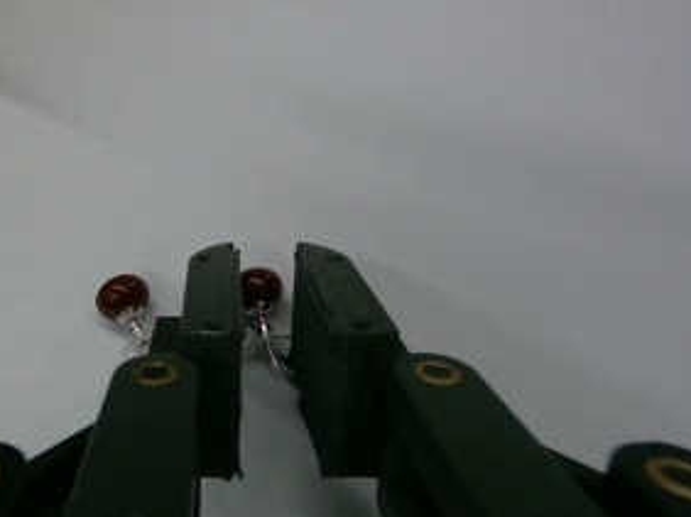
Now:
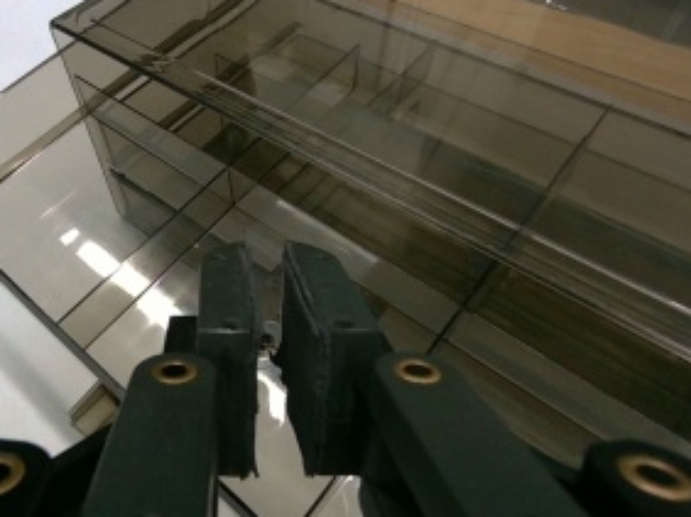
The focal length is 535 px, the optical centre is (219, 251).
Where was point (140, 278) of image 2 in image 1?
out of view
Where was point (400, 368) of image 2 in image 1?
on the gripper
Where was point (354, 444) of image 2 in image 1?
on the gripper
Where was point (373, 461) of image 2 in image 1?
on the gripper
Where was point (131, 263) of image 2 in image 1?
out of view
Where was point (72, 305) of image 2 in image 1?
out of view
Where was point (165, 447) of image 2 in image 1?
on the gripper
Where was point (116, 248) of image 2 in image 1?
out of view
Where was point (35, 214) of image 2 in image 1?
out of view
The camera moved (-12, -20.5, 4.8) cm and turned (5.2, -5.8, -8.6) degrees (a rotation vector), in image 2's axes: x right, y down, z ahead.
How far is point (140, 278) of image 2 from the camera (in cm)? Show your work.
Match in image 1: out of view, so can't triangulate
Estimated depth ≈ 24.1 cm
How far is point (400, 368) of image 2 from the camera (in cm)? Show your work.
Match in image 1: it moves with the camera, so can't triangulate
Estimated depth ≈ 7.0 cm
